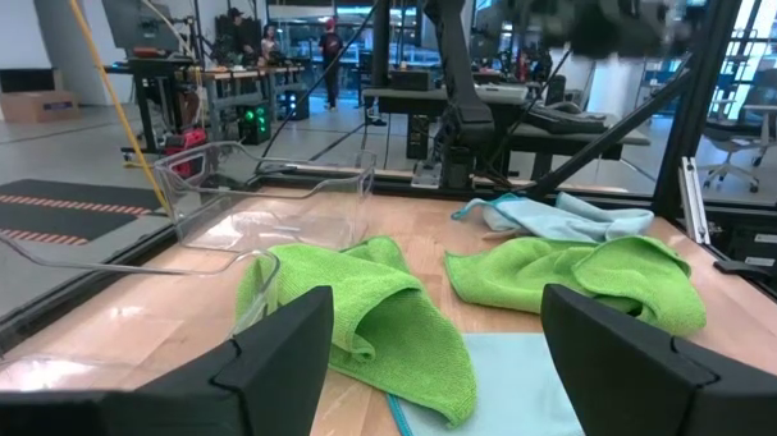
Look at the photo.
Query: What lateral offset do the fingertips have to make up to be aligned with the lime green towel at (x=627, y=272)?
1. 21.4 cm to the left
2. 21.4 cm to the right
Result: 2.
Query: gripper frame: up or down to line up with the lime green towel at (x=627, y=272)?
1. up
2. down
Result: 2.
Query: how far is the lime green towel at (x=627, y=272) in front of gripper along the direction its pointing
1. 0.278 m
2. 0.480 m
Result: 1.
